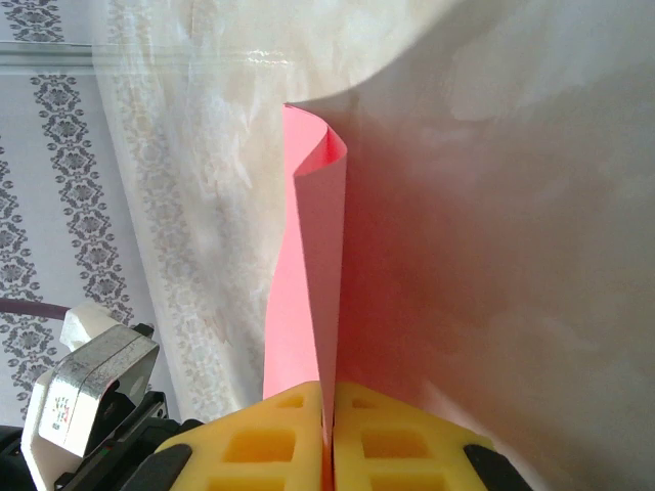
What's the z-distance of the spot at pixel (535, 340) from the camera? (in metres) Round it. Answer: 0.07
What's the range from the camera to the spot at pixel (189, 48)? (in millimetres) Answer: 209
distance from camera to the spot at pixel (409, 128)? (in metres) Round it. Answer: 0.09
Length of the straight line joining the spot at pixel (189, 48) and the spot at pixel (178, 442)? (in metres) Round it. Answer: 0.20
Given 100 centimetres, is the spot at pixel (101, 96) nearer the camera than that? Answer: Yep
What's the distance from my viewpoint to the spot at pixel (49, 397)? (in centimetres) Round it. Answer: 16
